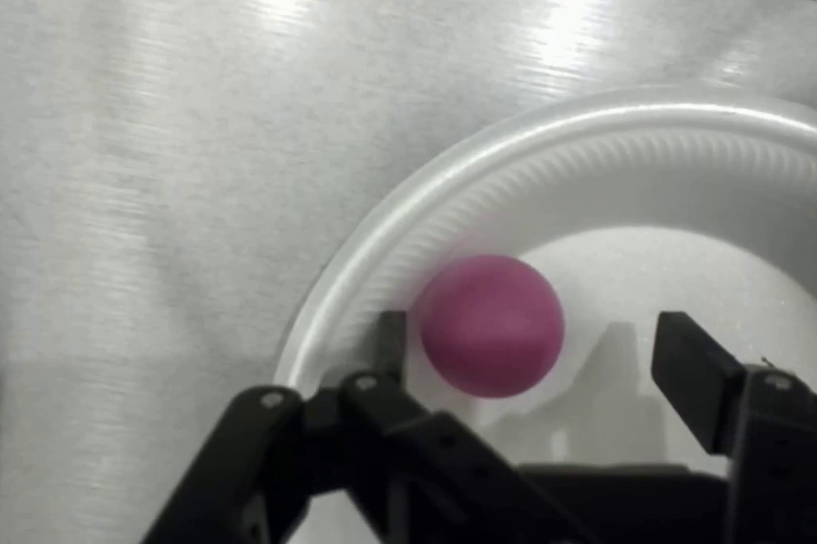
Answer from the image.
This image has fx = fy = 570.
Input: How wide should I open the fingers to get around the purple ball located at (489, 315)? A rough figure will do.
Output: Around 38 mm.
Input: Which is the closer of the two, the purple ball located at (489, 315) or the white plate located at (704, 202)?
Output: The purple ball.
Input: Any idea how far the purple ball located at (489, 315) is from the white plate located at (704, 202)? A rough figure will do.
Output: Around 79 mm.
